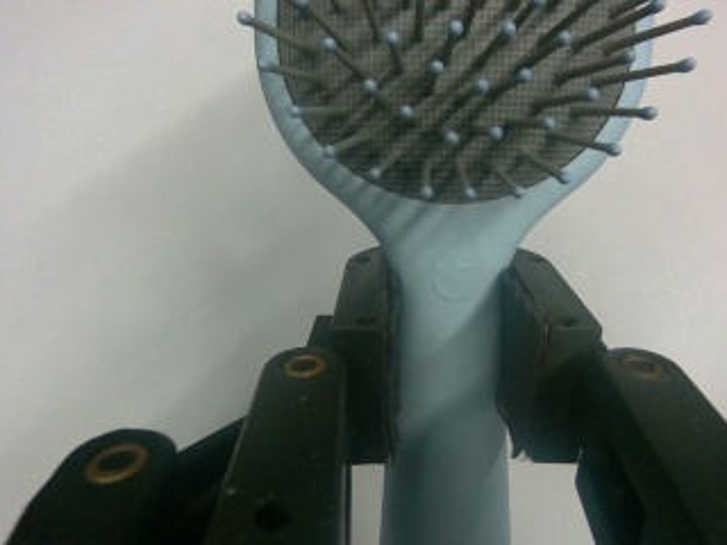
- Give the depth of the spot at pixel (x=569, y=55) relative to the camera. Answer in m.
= 0.079
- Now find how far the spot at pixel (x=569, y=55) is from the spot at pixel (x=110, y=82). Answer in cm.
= 24.0
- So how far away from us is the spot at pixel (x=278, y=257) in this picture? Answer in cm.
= 21.2
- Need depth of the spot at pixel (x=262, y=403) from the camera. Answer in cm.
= 6.2
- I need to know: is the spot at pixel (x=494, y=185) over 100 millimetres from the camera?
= No.
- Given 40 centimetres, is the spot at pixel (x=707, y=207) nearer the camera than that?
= Yes.
